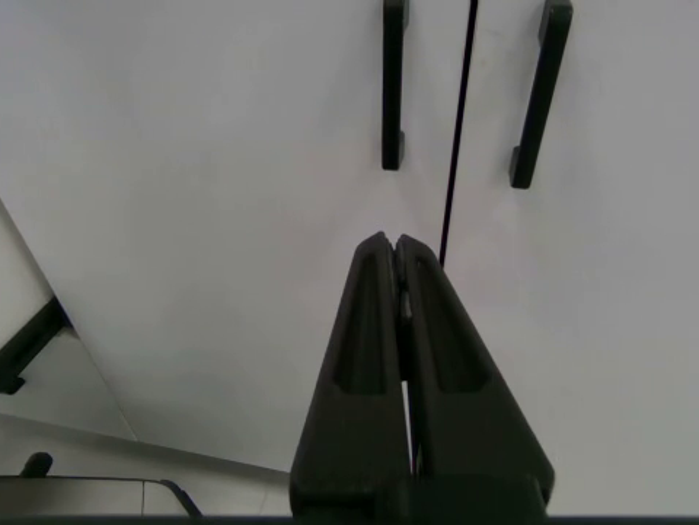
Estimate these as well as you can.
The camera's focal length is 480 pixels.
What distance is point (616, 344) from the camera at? about 0.368 meters
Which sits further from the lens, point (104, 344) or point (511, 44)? point (104, 344)
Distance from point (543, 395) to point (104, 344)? about 0.461 meters
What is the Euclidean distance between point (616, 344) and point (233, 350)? about 0.347 meters
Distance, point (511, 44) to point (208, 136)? about 0.203 meters
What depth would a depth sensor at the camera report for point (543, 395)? about 0.424 meters
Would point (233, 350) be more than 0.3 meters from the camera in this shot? yes
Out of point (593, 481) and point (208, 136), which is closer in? point (208, 136)
